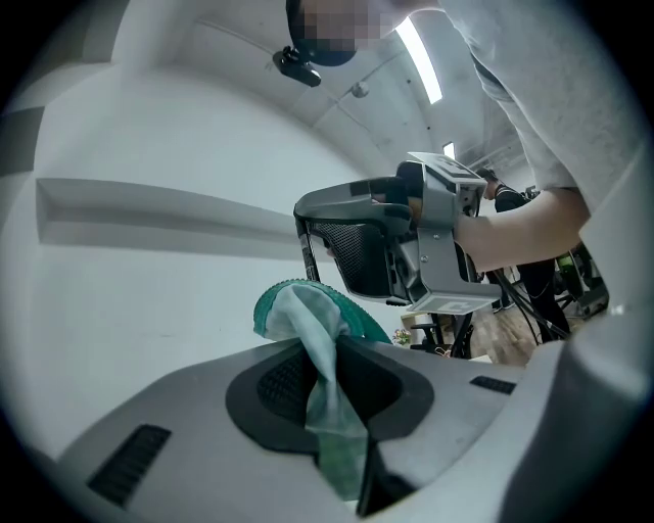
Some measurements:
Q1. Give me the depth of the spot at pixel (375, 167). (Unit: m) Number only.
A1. 2.628

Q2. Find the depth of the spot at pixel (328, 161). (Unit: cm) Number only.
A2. 151.2

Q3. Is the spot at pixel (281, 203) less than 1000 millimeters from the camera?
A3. Yes

